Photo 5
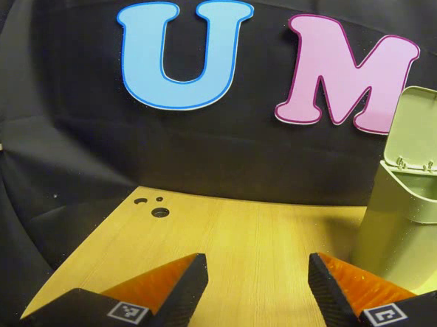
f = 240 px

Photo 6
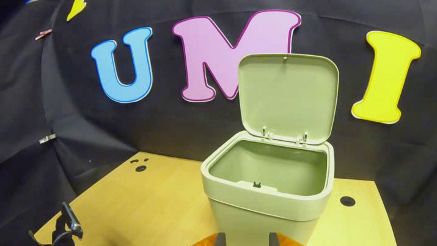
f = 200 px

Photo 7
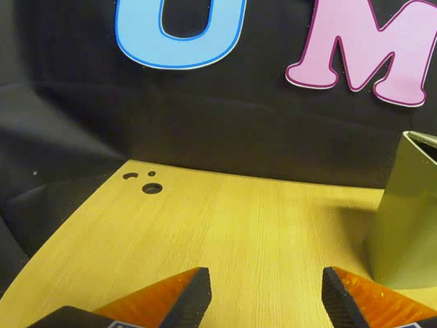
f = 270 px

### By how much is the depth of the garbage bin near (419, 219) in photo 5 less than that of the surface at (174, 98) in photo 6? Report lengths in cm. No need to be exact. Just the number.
40

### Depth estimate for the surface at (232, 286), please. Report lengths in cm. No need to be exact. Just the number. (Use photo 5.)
40

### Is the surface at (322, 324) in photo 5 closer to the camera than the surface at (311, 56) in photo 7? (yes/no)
Yes

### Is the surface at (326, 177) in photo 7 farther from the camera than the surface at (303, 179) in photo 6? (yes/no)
Yes

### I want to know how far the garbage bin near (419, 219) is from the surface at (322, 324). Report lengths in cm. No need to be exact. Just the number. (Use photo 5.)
26

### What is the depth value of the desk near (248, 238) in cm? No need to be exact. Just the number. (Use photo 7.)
48

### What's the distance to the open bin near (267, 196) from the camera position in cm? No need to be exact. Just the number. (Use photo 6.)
22

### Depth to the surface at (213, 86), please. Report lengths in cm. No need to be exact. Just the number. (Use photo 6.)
57

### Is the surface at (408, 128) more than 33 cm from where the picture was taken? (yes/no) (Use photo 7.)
Yes

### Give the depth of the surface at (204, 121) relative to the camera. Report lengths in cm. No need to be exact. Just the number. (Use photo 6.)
65

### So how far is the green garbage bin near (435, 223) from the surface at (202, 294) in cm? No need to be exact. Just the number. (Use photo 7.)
32

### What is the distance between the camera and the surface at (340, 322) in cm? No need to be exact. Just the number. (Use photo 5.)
7

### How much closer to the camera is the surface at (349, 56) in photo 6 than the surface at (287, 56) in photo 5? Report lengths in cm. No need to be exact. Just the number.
8

